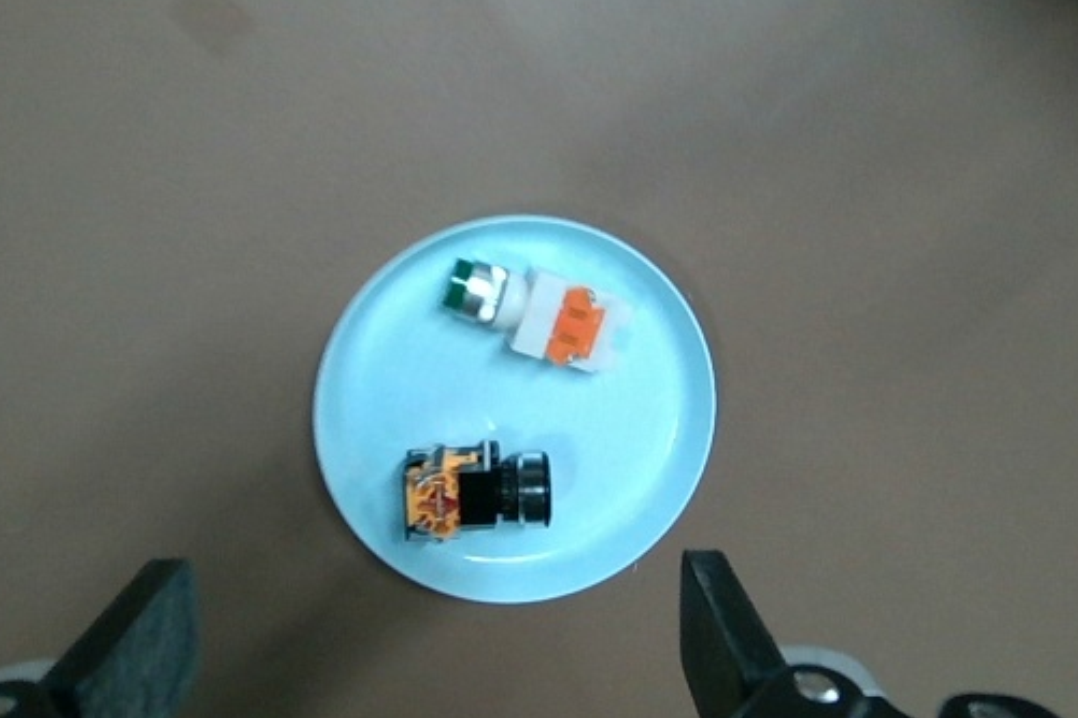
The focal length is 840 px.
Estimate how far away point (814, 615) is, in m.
0.429
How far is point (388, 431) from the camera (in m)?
0.388
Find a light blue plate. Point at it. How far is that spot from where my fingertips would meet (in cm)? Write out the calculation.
Where the fingertips would meet: pixel (445, 573), depth ≈ 16.4 cm
Light blue plate: pixel (414, 377), depth ≈ 38.7 cm
Forward = object depth - fingertip depth = 38.7 - 16.4 = 22.3 cm
Right of the fingertips ≈ -2.8 cm
Down from the fingertips ≈ -0.7 cm
Straight-line distance = √(forward² + right² + down²) = √(22.3² + (-2.8)² + (-0.7)²) = 22.5 cm
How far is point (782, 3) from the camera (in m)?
0.380
